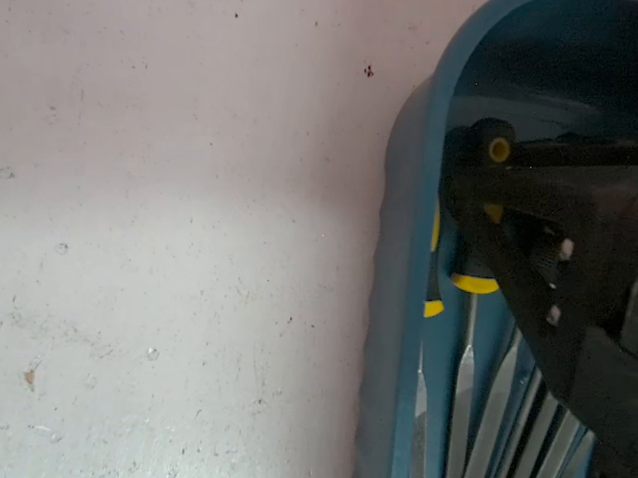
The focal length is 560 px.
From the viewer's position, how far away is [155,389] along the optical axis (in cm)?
19.5

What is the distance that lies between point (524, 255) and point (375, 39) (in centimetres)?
9.3

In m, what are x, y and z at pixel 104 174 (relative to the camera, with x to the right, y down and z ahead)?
(-0.074, -0.021, 0.188)

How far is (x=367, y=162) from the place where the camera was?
0.696 ft

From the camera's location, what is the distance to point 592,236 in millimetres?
144

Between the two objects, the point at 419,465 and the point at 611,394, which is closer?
the point at 611,394

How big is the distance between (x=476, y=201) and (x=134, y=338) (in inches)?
4.98

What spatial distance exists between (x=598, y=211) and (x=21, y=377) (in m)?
0.182

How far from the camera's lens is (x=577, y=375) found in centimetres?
14.7

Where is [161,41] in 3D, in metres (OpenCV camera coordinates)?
(-0.056, -0.066, 0.192)

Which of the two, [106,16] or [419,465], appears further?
[419,465]

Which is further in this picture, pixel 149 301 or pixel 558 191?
pixel 149 301

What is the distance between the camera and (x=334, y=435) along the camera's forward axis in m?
0.212

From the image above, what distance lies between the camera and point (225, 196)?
0.653 ft

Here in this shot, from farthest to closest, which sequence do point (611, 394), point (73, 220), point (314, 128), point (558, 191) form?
point (314, 128), point (73, 220), point (558, 191), point (611, 394)

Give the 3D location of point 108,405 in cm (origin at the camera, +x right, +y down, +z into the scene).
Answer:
(-7.3, 5.3, 19.1)

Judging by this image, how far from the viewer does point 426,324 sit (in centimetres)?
21.9

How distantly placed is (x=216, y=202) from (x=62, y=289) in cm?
5.9

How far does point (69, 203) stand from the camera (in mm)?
186

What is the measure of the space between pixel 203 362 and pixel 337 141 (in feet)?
0.296

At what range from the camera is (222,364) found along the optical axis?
201 mm

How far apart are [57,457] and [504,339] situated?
0.170 m

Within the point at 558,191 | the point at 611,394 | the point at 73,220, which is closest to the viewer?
the point at 611,394
